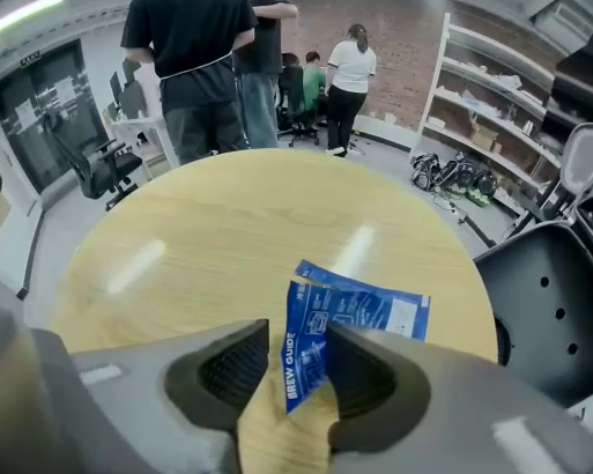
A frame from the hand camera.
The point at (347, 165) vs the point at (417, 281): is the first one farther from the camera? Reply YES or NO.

YES

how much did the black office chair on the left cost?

can't tell from the photo

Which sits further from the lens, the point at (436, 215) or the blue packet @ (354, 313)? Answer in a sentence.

Between the point at (436, 215) and the blue packet @ (354, 313), the one that lies farther from the camera is the point at (436, 215).

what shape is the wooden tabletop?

rounded

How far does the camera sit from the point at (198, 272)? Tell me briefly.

The scene depth at the point at (198, 272) is 163 millimeters.

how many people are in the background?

four

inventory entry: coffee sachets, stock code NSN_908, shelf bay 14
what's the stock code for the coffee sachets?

the stock code is NSN_908.

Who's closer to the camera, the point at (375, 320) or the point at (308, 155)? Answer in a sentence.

Of the point at (375, 320) and the point at (308, 155), the lower depth value goes to the point at (375, 320).

